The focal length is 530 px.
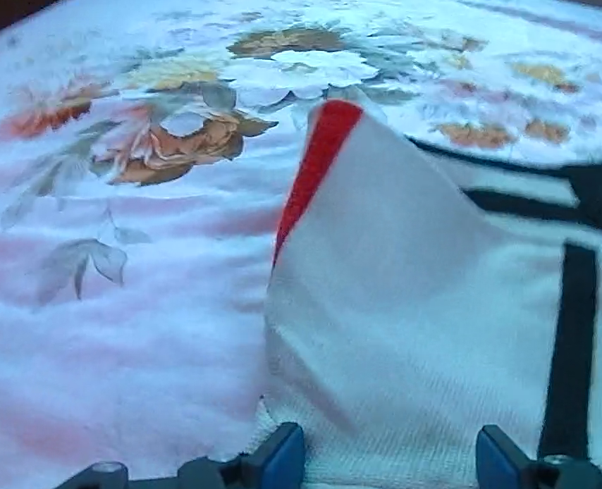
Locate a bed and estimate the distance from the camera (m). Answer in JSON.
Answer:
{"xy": [53, 274], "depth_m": 0.252}

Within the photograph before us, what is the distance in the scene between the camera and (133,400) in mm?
190

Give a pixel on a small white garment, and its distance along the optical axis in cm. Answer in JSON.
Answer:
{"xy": [406, 295], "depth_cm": 20.5}

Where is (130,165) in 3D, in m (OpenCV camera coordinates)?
(-0.112, -0.053, 0.330)

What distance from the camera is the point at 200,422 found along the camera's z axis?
0.593 feet

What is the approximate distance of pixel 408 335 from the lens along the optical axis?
0.626 ft

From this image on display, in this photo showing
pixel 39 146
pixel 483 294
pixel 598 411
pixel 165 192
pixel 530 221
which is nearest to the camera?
pixel 598 411

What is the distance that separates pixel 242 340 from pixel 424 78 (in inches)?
12.47

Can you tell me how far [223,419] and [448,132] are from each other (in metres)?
0.254

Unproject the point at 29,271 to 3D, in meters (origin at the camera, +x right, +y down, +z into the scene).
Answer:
(-0.146, 0.010, 0.256)

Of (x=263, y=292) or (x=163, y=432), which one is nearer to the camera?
(x=163, y=432)

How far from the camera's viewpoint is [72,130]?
0.381 meters

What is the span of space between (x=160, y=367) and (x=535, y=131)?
1.022 feet

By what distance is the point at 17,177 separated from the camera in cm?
33.4

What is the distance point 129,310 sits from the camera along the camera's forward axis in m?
0.228

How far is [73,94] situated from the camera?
1.457 ft

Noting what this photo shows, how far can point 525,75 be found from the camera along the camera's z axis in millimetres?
469

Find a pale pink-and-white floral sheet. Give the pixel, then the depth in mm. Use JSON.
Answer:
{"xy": [180, 118], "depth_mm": 378}

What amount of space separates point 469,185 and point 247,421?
17.8 cm

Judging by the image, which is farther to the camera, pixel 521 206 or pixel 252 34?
pixel 252 34
